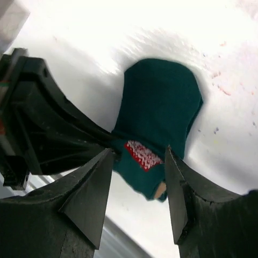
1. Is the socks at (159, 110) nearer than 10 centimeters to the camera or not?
no
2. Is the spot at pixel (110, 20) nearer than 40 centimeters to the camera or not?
yes
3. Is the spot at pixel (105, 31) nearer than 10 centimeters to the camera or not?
no
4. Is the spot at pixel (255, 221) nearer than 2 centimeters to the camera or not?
no
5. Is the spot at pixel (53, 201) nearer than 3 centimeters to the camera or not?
no
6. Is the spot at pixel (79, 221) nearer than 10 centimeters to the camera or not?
yes
